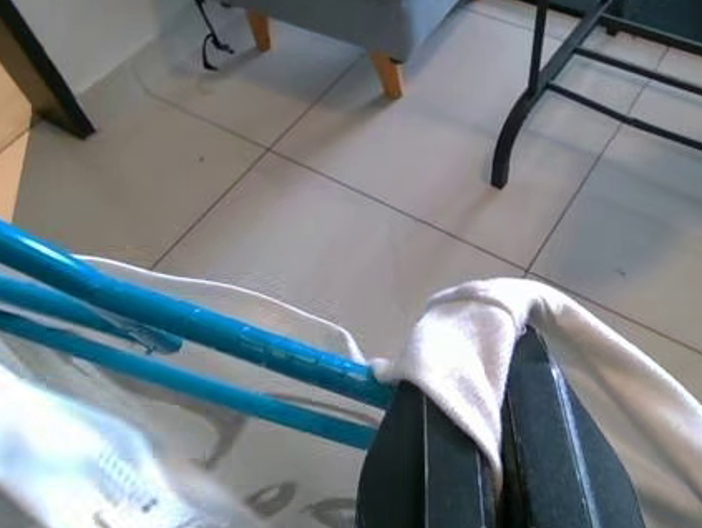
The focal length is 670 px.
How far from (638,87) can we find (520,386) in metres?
1.28

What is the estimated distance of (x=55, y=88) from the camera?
3.934ft

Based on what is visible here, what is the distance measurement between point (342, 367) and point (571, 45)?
3.745 feet

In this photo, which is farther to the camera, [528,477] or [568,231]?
[568,231]

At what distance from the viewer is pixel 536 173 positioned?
112.7 cm

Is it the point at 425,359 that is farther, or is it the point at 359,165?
the point at 359,165

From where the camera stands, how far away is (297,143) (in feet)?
4.01

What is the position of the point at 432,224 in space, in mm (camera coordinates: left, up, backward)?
(-135, 64, -1095)

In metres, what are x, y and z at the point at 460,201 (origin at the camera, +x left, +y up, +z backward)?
(-0.185, 0.105, -1.113)

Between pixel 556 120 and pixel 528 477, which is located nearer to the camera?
pixel 528 477

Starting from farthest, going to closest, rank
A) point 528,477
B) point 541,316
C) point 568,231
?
point 568,231 → point 541,316 → point 528,477

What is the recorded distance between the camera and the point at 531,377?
0.265 ft

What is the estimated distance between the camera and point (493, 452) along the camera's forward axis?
2.80 inches

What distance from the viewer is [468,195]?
1119 mm

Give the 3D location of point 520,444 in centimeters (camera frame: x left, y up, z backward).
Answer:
(-1.8, -1.9, -7.1)

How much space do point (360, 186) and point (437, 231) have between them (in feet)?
0.53

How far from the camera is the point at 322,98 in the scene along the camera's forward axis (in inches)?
50.16

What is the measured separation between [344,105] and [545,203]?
0.42 m

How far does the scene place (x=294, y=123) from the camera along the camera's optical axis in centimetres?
124.7

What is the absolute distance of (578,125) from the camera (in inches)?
46.26

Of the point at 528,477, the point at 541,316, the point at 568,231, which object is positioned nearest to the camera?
the point at 528,477
